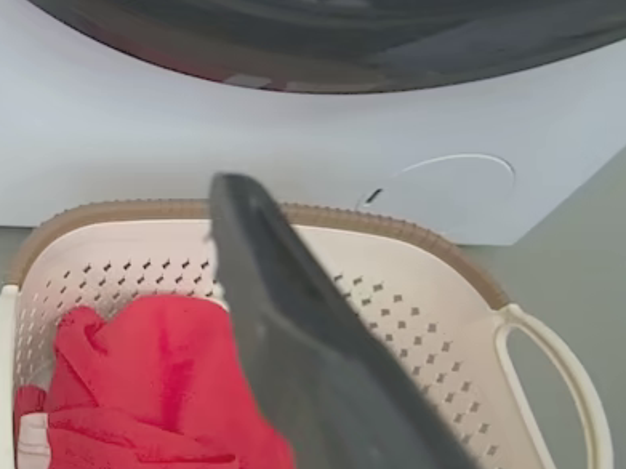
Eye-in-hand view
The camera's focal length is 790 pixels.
Comparing point [183, 384] and point [559, 138], the more distant object is point [559, 138].
Comparing point [8, 338] and point [428, 333], the more distant object is point [428, 333].
Comparing the basket @ [453, 317] and point [413, 82], the more distant object is the basket @ [453, 317].
Comparing point [92, 461] and point [164, 295], the more distant object is point [164, 295].
